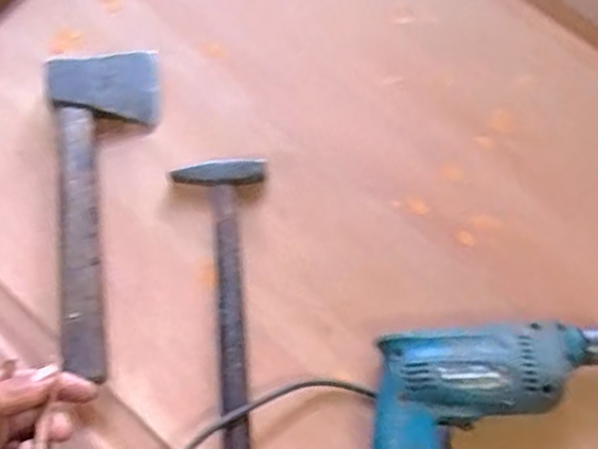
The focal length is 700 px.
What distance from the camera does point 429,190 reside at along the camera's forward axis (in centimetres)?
67.6

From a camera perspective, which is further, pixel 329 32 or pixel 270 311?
pixel 329 32

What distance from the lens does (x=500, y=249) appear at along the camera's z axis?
65.9cm

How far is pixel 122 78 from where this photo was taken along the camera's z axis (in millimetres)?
688

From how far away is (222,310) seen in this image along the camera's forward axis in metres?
0.62

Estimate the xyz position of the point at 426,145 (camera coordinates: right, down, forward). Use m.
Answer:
(0.125, -0.076, 0.688)

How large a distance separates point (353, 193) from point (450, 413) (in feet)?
0.73

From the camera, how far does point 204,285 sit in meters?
0.65

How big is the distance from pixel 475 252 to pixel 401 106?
6.34 inches

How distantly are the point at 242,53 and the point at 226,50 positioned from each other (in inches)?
0.64

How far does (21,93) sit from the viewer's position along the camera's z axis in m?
0.69

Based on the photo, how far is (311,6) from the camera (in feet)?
2.42

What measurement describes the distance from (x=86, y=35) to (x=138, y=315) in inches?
11.53

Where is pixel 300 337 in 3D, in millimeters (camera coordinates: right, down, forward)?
(1, 100, 625)

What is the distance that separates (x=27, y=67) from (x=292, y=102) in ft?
0.87

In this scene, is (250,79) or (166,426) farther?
(250,79)

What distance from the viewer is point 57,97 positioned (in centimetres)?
67.3

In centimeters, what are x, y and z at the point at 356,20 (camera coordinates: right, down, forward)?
(6.0, -21.1, 73.2)

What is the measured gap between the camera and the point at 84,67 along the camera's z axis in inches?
26.99

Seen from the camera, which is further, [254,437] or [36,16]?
[36,16]

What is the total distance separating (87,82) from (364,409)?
0.40m
